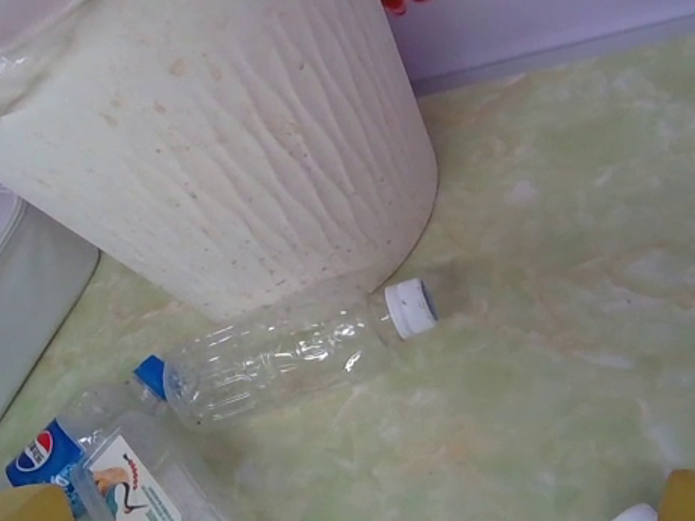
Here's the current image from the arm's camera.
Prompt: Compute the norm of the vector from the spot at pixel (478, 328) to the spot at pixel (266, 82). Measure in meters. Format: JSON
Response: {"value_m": 0.184}

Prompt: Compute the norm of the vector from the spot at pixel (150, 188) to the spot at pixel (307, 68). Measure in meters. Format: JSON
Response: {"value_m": 0.091}

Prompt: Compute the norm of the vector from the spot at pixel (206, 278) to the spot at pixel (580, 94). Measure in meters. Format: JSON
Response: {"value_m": 0.282}

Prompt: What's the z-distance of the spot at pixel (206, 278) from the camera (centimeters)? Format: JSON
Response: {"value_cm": 34.1}

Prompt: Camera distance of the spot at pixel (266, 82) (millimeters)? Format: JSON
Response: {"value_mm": 259}

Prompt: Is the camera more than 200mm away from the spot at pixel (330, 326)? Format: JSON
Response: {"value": true}

